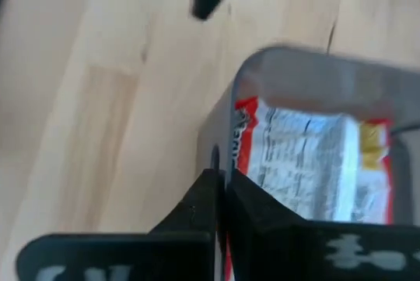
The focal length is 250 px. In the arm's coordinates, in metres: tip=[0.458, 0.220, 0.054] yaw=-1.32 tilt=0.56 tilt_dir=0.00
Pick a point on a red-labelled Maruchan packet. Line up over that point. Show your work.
Red-labelled Maruchan packet: pixel (313, 163)
Going straight down, the gripper lands at: (190, 185)
Offset right in the picture ≈ 0.066 m
Offset up in the picture ≈ 0.012 m
Picture right, in the arm's axes = (cos(yaw), sin(yaw)) = (cos(-1.32), sin(-1.32)) = (0.248, -0.969)
Picture up, in the arm's axes = (-sin(yaw), cos(yaw)) = (0.969, 0.248)
Move = offset right · picture right + offset up · picture up = 0.066 · (0.248, -0.969) + 0.012 · (0.969, 0.248) = (0.028, -0.061) m
Goal = tip + move = (0.458, 0.220) + (0.028, -0.061) = (0.486, 0.159) m
Distance to move = √(0.028² + (-0.061)²) = 0.067 m
Already lined up (within 0.02 m)? 0.067 ≥ 0.02, so no
